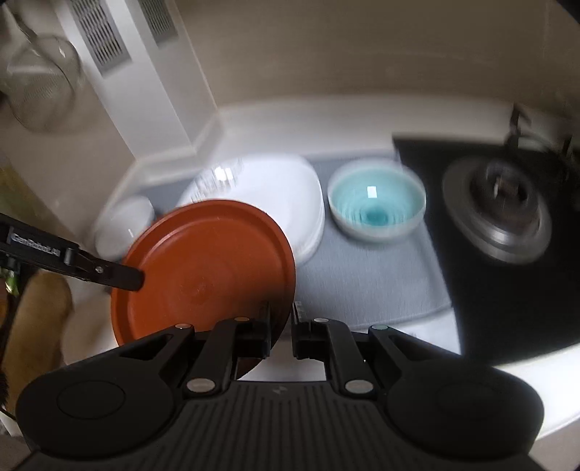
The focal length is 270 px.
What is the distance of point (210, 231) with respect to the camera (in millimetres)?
196

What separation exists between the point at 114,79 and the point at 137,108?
0.253 ft

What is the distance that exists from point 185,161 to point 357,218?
0.346 metres

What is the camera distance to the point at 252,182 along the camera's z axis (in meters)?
0.414

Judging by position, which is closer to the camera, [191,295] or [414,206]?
[191,295]

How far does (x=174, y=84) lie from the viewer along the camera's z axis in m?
0.388

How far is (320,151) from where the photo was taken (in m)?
0.460

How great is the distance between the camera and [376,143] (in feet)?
1.462

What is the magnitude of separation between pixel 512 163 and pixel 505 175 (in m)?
0.120

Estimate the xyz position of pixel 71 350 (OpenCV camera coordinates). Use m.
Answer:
(-0.355, 0.174, 0.317)

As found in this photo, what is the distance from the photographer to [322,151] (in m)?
0.459

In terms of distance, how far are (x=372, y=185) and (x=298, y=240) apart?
0.421ft

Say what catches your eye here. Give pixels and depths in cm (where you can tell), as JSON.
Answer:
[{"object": "mesh strainer", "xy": [40, 83]}, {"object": "white pillar", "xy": [145, 73], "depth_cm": 33.5}, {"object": "gas burner", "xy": [497, 214], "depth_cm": 28.2}, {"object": "grey mat", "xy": [363, 279], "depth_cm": 30.1}]

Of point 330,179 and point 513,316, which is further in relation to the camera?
point 330,179

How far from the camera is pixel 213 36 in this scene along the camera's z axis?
394 millimetres

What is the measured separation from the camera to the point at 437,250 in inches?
11.75

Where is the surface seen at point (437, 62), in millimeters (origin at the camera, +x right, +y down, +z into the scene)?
(293, -356, 373)

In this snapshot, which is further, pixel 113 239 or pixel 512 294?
pixel 113 239
